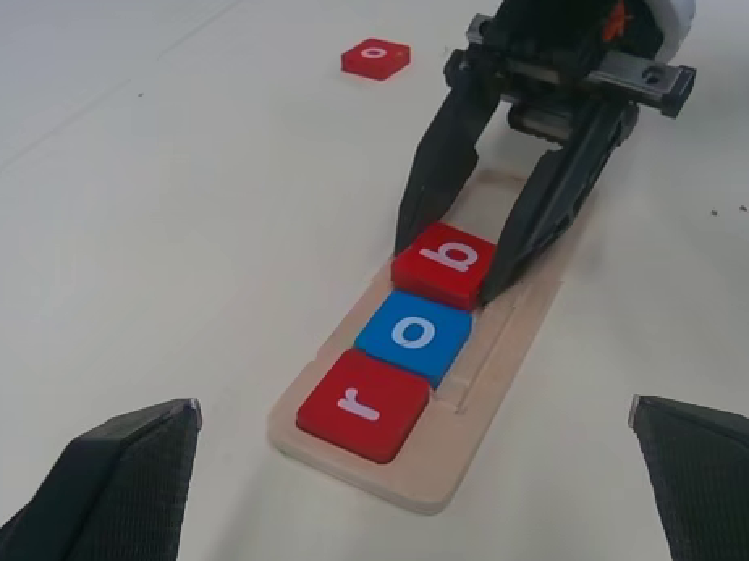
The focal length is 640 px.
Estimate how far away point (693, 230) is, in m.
0.262
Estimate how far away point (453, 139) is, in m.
0.236
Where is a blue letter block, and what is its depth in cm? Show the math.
Pixel: (414, 333)
Edge pixels: (375, 313), (456, 352)
Span in the image = √((456 − 375)² + (352 − 313)²) = 90 px
Actual span ≈ 3.2 cm
Distance = focal length × actual span / span in the image = 640 × 3.2 / 90 = 22.8 cm
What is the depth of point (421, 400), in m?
0.199
